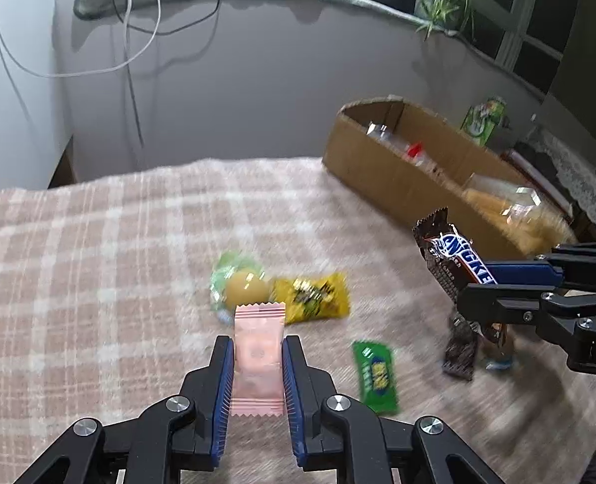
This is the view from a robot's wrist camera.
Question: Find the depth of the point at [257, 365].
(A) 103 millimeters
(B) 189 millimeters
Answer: (A)

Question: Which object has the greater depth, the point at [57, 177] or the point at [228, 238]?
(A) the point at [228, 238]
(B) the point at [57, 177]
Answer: (B)

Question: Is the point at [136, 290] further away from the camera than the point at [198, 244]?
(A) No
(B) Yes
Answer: (A)

